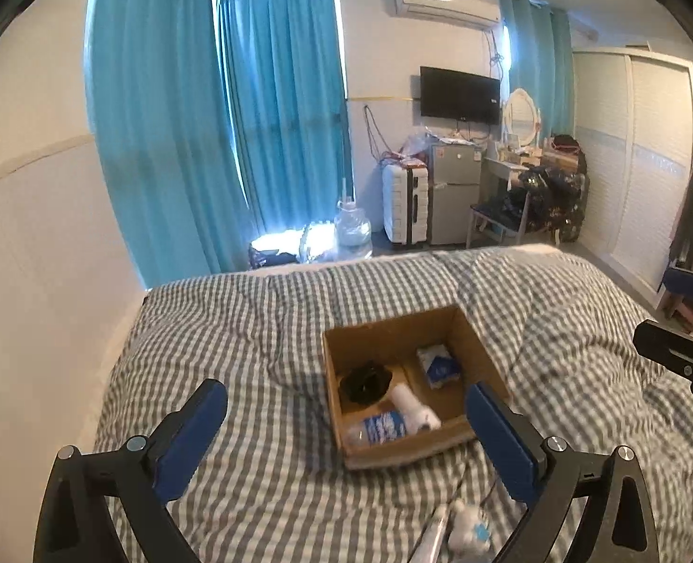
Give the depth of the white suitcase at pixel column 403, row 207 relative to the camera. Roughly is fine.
~200 centimetres.
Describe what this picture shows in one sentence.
Two gripper jaws reach over a bed with a checked cover, where an open cardboard box holds a few items, in a bedroom with blue curtains and a wall-mounted TV.
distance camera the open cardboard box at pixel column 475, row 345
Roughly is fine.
~39 centimetres.
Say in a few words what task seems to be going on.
Sorting items into a cardboard box
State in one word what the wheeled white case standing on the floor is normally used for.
Travel
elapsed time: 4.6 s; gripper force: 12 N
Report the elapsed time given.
The elapsed time is 4.6 s.
